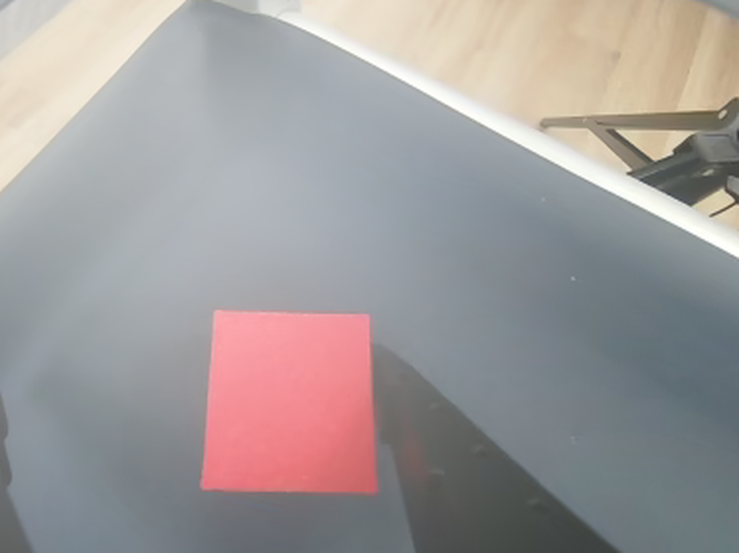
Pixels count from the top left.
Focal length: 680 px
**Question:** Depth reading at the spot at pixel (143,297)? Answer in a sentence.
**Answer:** The spot at pixel (143,297) is at a depth of 6.5 inches.

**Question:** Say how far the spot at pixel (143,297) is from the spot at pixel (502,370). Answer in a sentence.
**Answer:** A string stretched from the spot at pixel (143,297) to the spot at pixel (502,370) would measure 3.5 inches.

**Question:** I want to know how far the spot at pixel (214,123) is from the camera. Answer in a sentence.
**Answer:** The spot at pixel (214,123) is at a depth of 7.4 inches.

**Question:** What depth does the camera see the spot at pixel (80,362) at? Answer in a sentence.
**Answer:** Measured from the camera, the spot at pixel (80,362) is 6.2 inches away.

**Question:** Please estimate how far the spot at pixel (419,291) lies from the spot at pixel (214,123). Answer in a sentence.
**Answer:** Going straight from the spot at pixel (419,291) to the spot at pixel (214,123) covers 2.9 inches.

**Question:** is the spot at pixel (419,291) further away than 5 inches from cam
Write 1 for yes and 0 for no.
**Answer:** 1

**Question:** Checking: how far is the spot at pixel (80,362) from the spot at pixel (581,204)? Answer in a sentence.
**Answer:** In the real scene, the spot at pixel (80,362) and the spot at pixel (581,204) are separated by 5.3 inches, point to point.

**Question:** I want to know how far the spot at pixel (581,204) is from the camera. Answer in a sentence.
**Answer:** The distance between the lens and the spot at pixel (581,204) is 7.6 inches.

